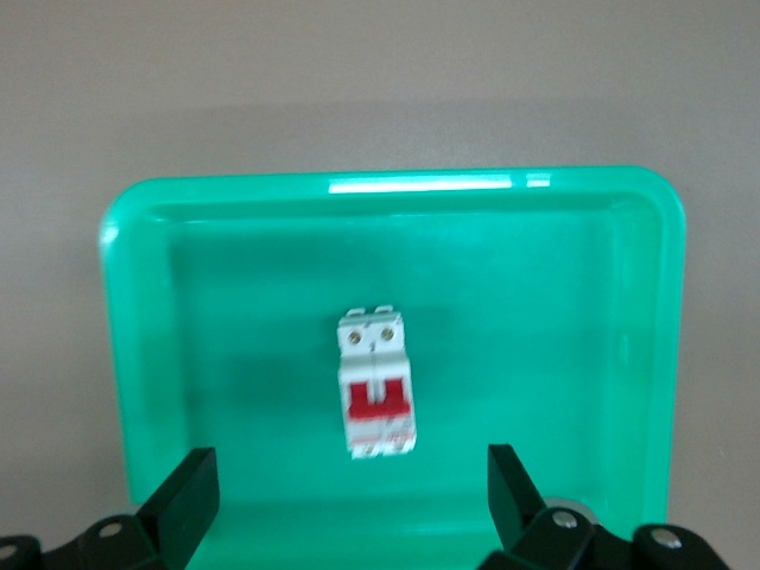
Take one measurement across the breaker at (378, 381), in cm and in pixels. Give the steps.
Actual size ≈ 3.6 cm
Opposite edges: (340, 385), (410, 378)
Size in the image = √((410 − 340)² + (385 − 378)²) = 70 px
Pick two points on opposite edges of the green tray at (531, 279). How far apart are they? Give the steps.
Actual size ≈ 33.2 cm
Opposite edges: (117, 378), (674, 364)
Size in the image = √((674 − 117)² + (378 − 364)²) = 557 px
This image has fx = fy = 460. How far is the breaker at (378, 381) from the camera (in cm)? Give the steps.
Depth = focal length × actual size ÷ size in the image = 460 × 3.6 ÷ 70 = 23.7 cm
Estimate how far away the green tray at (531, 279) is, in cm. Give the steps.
Depth = focal length × actual size ÷ size in the image = 460 × 33.2 ÷ 557 = 27.4 cm
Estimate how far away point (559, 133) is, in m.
0.280
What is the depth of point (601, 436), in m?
0.307
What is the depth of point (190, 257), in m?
0.284
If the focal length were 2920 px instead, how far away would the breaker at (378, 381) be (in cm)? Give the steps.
Depth = focal length × actual size ÷ size in the image = 2920 × 3.6 ÷ 70 = 150.2 cm
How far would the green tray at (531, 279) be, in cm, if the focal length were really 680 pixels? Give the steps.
Depth = focal length × actual size ÷ size in the image = 680 × 33.2 ÷ 557 = 40.5 cm
